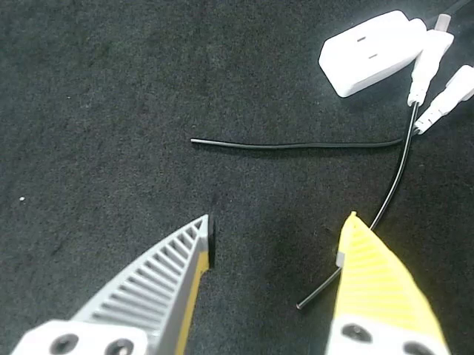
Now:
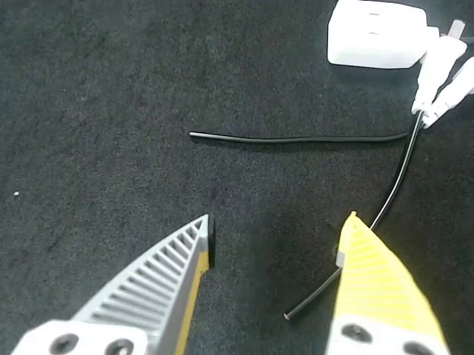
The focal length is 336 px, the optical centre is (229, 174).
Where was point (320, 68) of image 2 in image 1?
[317, 77]
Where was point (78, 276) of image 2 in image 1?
[82, 279]
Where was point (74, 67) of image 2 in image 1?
[78, 76]
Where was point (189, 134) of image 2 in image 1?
[190, 140]
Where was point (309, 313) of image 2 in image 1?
[308, 316]
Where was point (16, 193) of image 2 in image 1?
[22, 198]
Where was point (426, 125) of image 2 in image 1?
[421, 131]
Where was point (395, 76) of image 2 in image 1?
[390, 84]
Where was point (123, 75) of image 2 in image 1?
[126, 84]
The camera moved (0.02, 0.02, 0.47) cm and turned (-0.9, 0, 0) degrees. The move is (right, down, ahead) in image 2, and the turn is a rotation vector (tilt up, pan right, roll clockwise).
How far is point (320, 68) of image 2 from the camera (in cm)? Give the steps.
Same point in image 1: (317, 77)
Lens distortion: small
With the camera's turn undone = (317, 77) rotated by (0.9, 0, 0) degrees = (317, 71)
Parallax in x = 317 - 320 = -3 px, too small to triangulate
Depth: about 19.3 cm
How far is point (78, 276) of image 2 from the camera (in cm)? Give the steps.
Same point in image 1: (82, 279)
Lens distortion: small
With the camera's turn undone = (82, 279) rotated by (0.9, 0, 0) degrees = (83, 273)
Parallax in x = 83 - 78 = 5 px, too small to triangulate
Depth: about 16.8 cm
